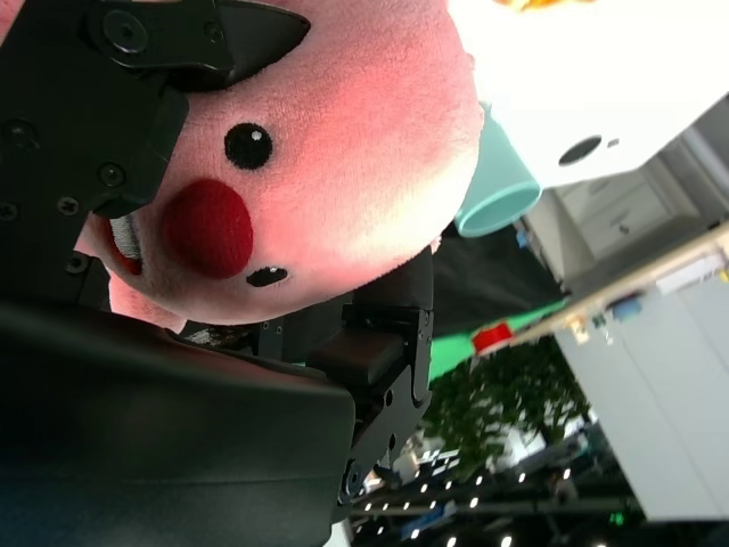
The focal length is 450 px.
> What's the depth of the doll near (329, 147) in this frame, in inches? Roughly is fine. Tell me briefly.
3 inches or so.
> How much depth separates the point at (204, 431) from the point at (576, 423), in inches? Roughly is fine. Tell me briefly.
164 inches.
> distance camera the mug near (500, 184)
[inches] Roughly is fine. Answer in a sentence.
The depth is 14 inches.
> Which is closer: the point at (178, 248), the point at (611, 184)? Answer in a sentence.
The point at (178, 248) sits closer.
